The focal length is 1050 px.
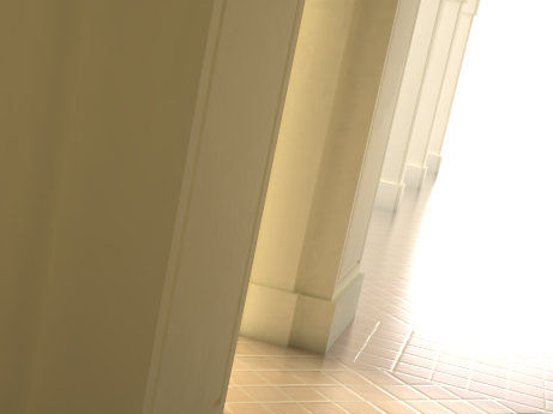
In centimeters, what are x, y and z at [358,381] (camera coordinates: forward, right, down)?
(778, 61, 130)

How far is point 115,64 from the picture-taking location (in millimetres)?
3751

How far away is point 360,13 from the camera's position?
8.03 m

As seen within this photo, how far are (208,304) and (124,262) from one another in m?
0.75

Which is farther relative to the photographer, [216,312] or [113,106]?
[216,312]

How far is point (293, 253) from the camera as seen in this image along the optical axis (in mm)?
8225

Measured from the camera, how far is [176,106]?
12.2 ft

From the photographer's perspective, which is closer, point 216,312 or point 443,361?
point 216,312

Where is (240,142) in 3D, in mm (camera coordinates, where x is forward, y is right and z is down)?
(4412, -151, -263)

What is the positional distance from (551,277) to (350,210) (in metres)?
6.53

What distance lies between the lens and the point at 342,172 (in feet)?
26.8

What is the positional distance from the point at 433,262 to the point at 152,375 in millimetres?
9729

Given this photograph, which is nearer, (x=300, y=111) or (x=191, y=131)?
(x=191, y=131)

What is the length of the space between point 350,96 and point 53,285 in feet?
15.0

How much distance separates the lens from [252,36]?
423 cm

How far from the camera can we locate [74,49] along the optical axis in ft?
12.2

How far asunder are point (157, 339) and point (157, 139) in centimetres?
73

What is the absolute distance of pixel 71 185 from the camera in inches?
151

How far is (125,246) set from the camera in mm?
3817

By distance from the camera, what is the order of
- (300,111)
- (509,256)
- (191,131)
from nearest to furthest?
(191,131), (300,111), (509,256)

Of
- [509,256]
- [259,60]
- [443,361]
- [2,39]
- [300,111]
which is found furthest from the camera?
[509,256]

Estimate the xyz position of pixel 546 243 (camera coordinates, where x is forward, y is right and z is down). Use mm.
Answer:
(17034, 4299, 596)

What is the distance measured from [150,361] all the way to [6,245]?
711mm
